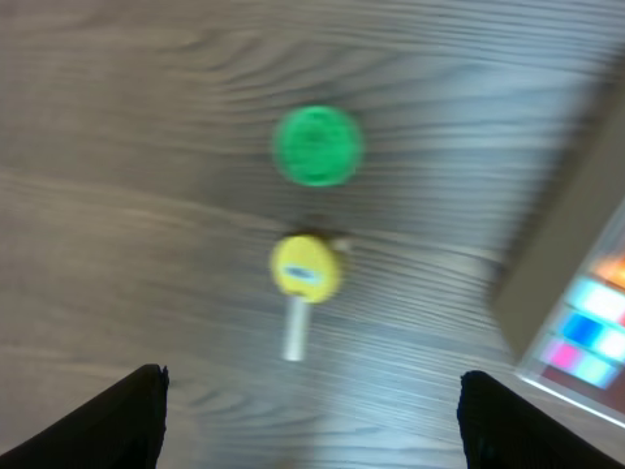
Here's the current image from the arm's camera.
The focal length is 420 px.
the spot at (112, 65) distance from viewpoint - 12.1 inches.
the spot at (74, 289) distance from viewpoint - 14.3 inches.
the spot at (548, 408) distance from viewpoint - 12.5 inches.
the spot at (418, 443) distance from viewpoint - 13.6 inches.
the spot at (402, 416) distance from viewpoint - 13.4 inches.
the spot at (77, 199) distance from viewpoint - 13.4 inches.
